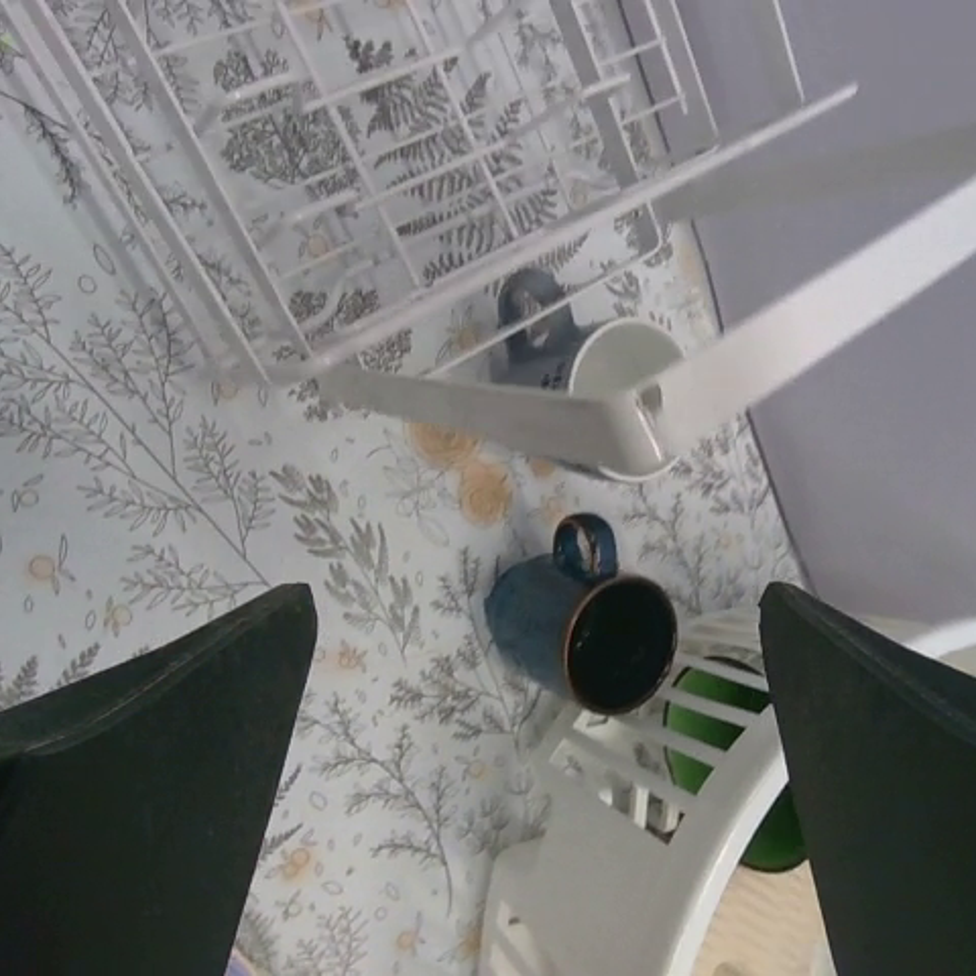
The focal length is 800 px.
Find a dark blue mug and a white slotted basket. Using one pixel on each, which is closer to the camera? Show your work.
Dark blue mug: at (615, 615), depth ~ 38.1 cm
White slotted basket: at (253, 188), depth ~ 32.5 cm
Comparison: 32.5 < 38.1
Closer: white slotted basket
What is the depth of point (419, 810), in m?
0.395
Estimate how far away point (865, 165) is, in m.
0.241
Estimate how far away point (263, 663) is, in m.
0.121
